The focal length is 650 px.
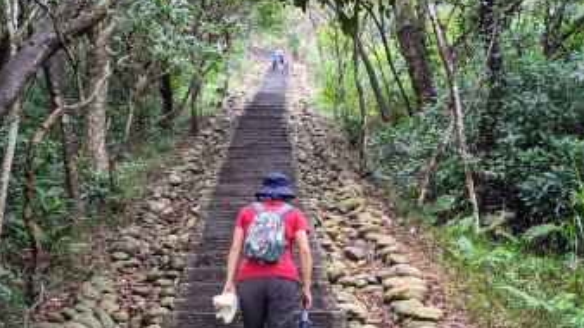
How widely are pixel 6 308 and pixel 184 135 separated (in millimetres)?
9994

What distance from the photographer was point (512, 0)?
31.2 ft

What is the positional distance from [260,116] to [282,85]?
36.8 ft

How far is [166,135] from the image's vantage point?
598 inches

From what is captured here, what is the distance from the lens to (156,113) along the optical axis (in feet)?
53.6

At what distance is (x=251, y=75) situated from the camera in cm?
3440

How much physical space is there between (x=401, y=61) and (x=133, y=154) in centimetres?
673

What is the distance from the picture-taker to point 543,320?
237 inches

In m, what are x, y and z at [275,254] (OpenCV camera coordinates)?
(-0.12, 0.66, 4.65)

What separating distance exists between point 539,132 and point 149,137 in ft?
28.0

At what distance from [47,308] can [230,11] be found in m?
11.1

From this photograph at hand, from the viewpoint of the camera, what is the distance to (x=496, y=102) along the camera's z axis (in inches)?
375

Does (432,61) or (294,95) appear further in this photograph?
(294,95)

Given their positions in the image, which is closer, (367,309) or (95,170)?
(367,309)

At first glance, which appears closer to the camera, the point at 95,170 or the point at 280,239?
the point at 280,239

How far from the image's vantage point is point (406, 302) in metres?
6.51

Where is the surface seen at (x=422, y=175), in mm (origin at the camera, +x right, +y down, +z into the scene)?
(1987, 174, 9859)

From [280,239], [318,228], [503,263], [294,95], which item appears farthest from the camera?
[294,95]

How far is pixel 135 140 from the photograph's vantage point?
14.1 m

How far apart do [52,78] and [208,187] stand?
3.61m

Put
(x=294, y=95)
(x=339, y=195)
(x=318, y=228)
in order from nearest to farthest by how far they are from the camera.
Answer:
(x=318, y=228), (x=339, y=195), (x=294, y=95)

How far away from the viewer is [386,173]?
36.8 ft

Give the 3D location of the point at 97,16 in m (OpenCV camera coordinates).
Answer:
(-2.14, -1.62, 7.17)
